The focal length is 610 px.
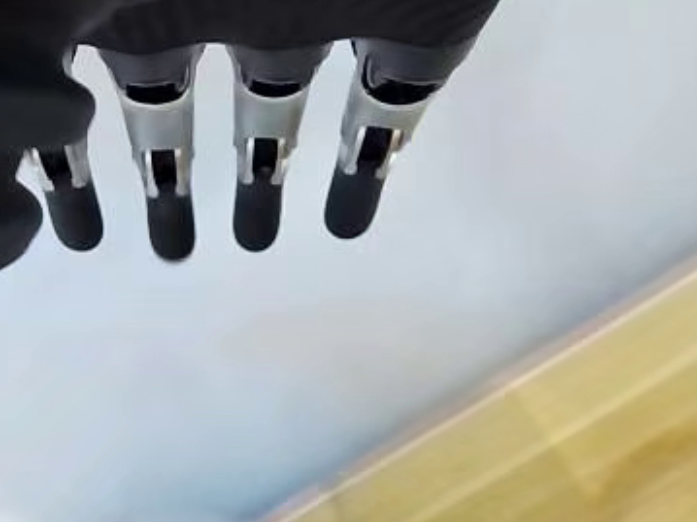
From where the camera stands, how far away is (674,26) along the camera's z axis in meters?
0.230

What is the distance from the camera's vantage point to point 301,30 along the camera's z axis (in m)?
0.081

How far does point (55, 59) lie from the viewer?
0.169 ft

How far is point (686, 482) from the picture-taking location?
18.2 centimetres

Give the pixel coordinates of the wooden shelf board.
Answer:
(647,474)

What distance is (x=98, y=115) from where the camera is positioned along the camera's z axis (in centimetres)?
20.4

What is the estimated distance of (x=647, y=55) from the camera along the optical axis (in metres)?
0.228

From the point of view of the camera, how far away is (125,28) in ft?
0.244
